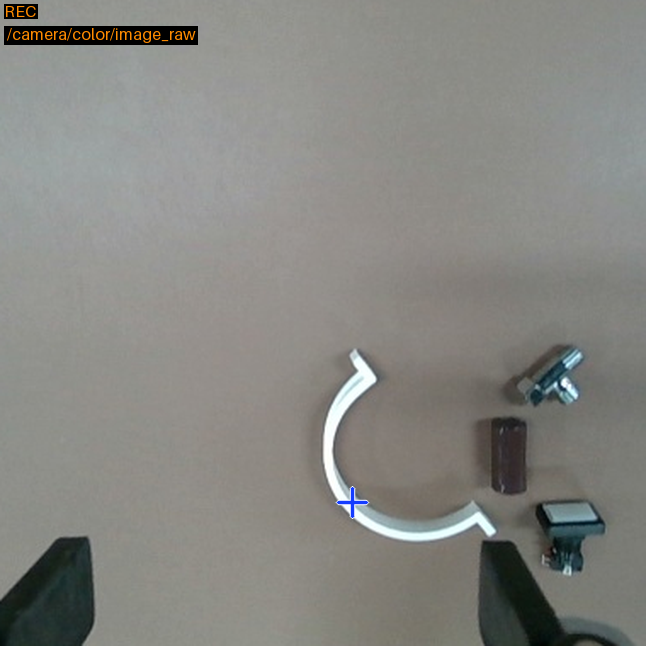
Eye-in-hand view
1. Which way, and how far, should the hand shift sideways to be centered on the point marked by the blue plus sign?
3.2 cm to the right, approximately.
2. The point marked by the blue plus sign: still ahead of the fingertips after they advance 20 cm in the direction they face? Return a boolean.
True
